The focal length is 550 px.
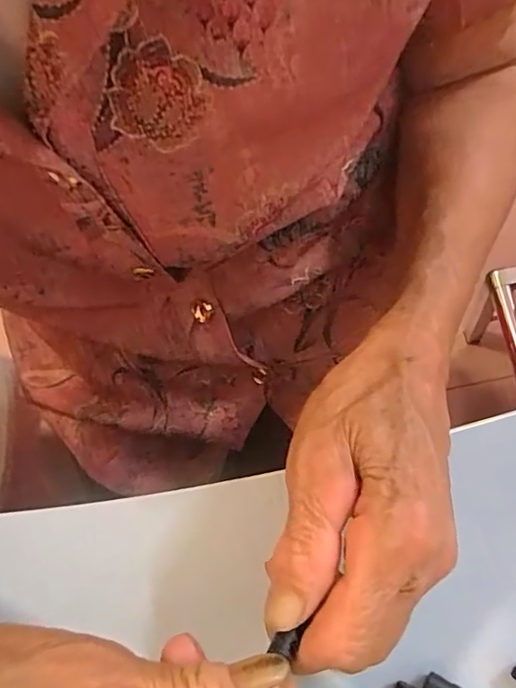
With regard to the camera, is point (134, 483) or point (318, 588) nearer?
point (318, 588)

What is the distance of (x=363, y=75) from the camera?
7.96 inches

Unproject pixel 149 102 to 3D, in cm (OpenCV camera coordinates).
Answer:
(-3.4, -7.7, 19.8)

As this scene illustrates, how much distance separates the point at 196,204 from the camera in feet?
0.776

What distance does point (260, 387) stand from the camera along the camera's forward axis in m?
0.377

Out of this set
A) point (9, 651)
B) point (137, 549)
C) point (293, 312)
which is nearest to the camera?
point (9, 651)

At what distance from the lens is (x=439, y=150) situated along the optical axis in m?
0.278

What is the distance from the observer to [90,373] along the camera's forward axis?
1.285 ft

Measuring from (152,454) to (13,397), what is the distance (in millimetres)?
456

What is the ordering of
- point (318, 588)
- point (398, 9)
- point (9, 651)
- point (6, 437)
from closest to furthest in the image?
point (9, 651) < point (318, 588) < point (398, 9) < point (6, 437)

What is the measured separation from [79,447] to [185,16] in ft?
1.027

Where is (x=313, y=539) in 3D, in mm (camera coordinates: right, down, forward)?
(18, 63, 166)

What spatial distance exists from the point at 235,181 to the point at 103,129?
5.1cm

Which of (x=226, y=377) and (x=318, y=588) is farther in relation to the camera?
(x=226, y=377)

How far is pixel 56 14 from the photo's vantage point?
6.74 inches

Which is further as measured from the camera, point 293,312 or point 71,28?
point 293,312

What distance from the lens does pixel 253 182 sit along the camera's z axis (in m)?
0.232

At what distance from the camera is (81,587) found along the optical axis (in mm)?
244

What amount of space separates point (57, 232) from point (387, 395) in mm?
160

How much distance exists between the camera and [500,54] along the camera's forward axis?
29.2 centimetres

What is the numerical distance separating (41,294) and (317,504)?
0.188 m

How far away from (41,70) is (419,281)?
14.9cm

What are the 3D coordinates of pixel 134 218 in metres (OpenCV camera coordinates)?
(-0.047, -0.047, 0.234)
